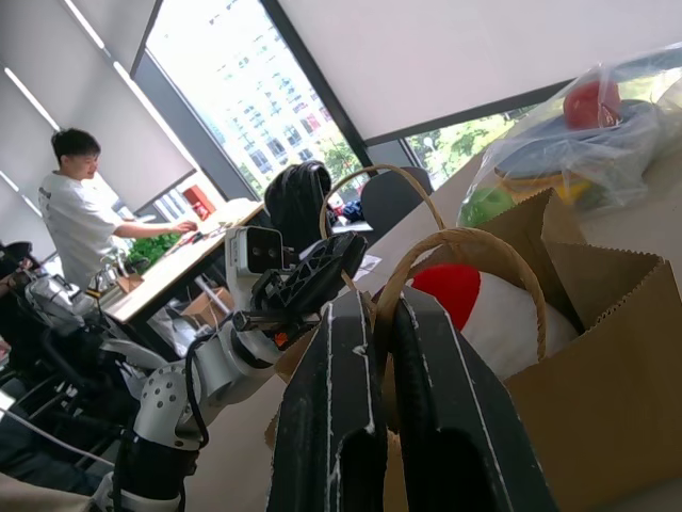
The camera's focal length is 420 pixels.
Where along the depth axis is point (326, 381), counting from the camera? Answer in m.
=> 0.065
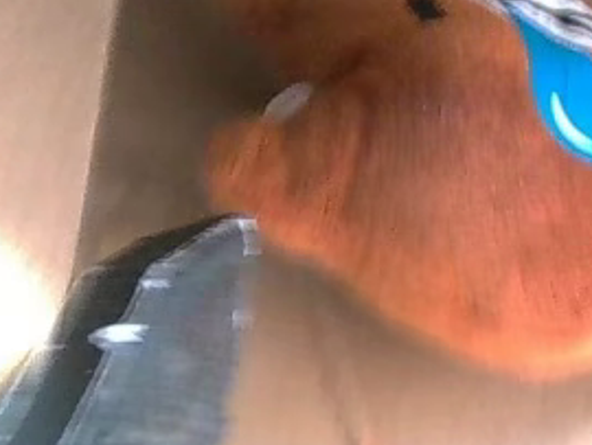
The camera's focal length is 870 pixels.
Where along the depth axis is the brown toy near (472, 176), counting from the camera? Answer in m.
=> 0.162
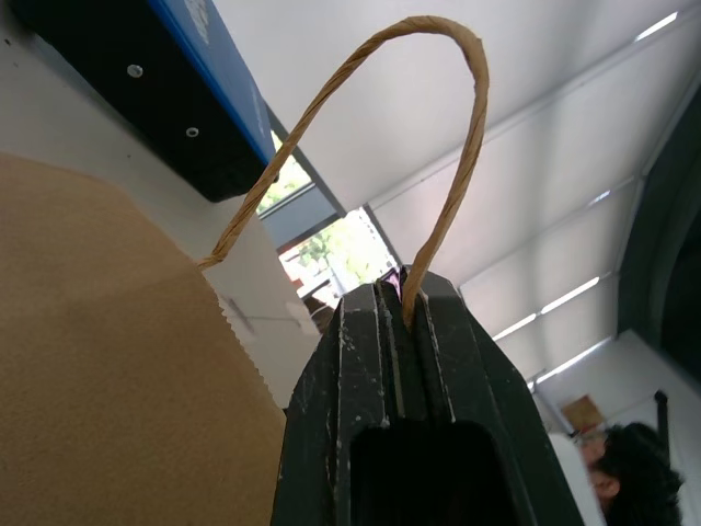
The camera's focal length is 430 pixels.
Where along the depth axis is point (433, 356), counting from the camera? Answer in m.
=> 0.063
